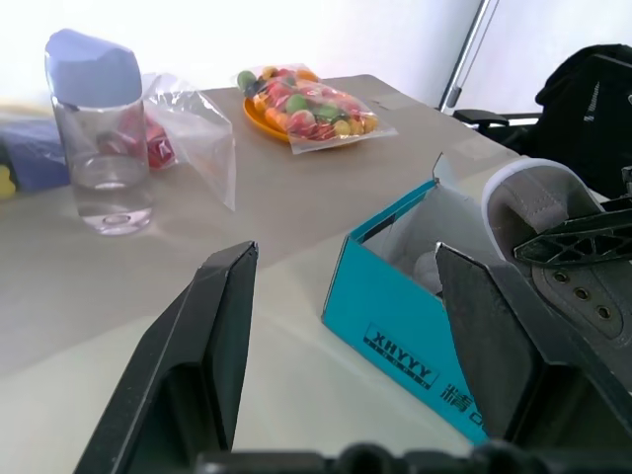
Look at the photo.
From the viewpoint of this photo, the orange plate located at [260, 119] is 540 mm away.
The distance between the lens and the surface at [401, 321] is 244 mm.
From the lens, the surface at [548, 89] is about 1099 mm away.
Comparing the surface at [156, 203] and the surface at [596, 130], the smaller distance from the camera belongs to the surface at [156, 203].
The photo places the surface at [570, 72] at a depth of 1030 mm.
